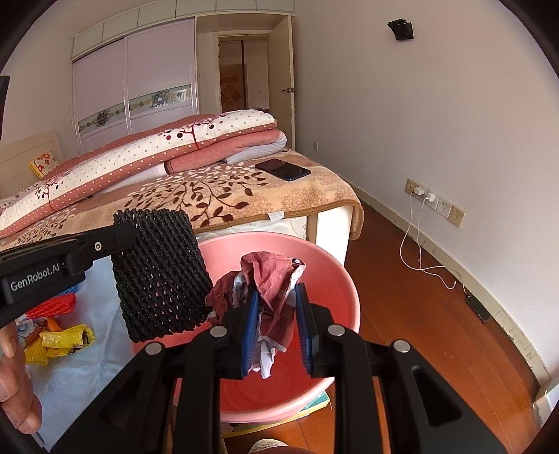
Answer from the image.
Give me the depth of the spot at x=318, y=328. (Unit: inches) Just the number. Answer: 3.1
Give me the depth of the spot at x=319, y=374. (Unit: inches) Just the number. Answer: 2.5
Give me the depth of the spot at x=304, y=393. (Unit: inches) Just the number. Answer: 4.3
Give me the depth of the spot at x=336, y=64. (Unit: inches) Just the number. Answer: 51.3
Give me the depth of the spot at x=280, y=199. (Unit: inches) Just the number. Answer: 17.4
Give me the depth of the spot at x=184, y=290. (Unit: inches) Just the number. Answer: 5.9
